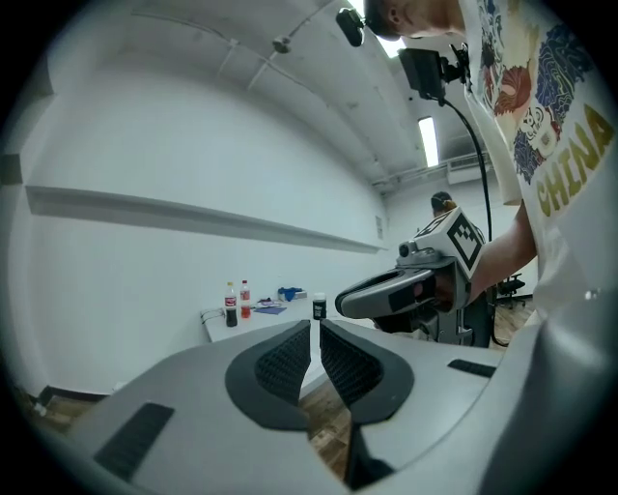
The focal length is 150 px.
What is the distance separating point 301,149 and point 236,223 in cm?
127.5

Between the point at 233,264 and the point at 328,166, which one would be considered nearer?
the point at 233,264

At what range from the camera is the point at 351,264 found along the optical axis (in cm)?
243.7

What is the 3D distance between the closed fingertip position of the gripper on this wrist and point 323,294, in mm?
802

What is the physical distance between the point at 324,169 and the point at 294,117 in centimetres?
87.7

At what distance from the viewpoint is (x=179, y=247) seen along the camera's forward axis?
2.763 feet

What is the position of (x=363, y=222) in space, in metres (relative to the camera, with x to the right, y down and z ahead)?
(0.941, -0.455, 2.630)

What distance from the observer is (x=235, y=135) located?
1067 millimetres

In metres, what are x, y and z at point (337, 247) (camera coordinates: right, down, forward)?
(0.371, -0.002, 2.205)

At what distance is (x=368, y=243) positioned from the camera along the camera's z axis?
2.677 meters

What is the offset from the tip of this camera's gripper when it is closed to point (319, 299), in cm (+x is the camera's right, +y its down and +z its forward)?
(2.8, 26.1, 74.1)

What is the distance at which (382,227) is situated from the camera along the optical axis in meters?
3.395

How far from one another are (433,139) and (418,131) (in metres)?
0.562

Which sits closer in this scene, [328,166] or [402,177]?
[328,166]

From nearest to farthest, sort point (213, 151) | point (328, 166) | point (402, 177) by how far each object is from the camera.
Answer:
1. point (213, 151)
2. point (328, 166)
3. point (402, 177)

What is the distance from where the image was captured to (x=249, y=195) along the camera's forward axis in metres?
1.150

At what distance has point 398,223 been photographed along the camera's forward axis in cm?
347.2

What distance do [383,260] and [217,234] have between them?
3539mm

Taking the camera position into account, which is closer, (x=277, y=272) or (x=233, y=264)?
(x=233, y=264)

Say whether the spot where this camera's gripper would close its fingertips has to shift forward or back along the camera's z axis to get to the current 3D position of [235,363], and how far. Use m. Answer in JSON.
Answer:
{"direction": "back", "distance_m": 0.056}

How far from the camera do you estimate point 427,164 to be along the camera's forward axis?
6.651 feet

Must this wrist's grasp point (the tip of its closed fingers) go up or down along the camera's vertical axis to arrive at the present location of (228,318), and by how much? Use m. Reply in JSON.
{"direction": "down", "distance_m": 0.331}

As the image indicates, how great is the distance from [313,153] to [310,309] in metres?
1.942

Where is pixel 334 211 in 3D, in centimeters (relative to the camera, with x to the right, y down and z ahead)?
(30.0, -50.3, 199.8)

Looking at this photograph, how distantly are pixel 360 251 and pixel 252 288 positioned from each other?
2107 millimetres

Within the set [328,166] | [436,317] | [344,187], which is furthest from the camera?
[344,187]

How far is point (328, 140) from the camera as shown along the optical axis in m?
2.104
